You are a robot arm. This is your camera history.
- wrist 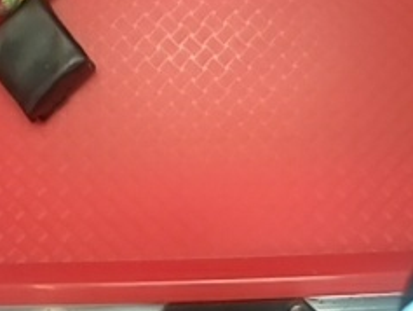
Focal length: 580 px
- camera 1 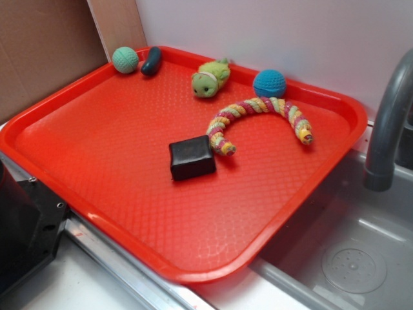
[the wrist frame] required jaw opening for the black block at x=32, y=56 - 4.2cm
